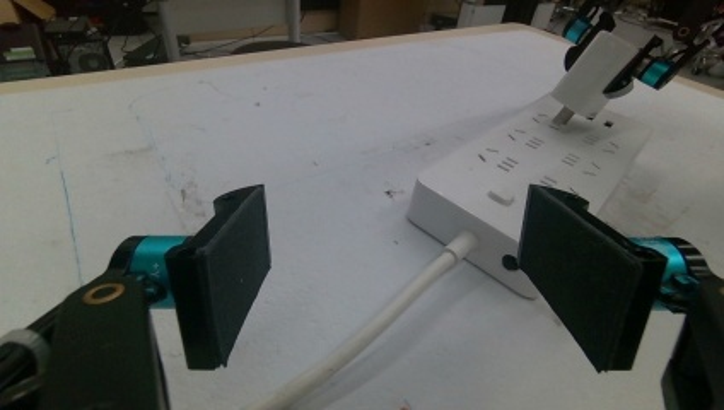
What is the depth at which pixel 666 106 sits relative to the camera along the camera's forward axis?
16.31 inches

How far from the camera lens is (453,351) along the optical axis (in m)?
0.163

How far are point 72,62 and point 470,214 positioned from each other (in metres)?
1.541

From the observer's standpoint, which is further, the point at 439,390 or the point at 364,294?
the point at 364,294

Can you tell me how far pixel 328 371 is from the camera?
14.7 centimetres

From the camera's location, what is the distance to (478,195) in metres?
0.201

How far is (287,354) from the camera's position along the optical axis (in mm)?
154

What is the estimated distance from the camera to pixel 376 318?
0.527ft

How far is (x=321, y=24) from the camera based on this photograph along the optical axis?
262.5 cm

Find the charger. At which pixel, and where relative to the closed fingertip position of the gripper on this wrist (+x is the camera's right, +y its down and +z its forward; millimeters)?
[591, 72], offset (142, -95, 129)

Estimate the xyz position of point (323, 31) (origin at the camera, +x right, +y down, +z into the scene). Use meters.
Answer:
(-0.279, -1.250, 2.662)

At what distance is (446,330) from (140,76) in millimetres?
349

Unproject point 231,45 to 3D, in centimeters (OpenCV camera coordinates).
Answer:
(-76.7, -93.6, 216.1)

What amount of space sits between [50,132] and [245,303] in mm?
268

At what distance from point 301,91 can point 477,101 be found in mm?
173

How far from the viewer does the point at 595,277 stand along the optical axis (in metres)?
0.079

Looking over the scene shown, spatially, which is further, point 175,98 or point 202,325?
point 175,98

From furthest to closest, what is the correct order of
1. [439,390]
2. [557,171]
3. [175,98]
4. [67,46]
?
1. [67,46]
2. [175,98]
3. [557,171]
4. [439,390]
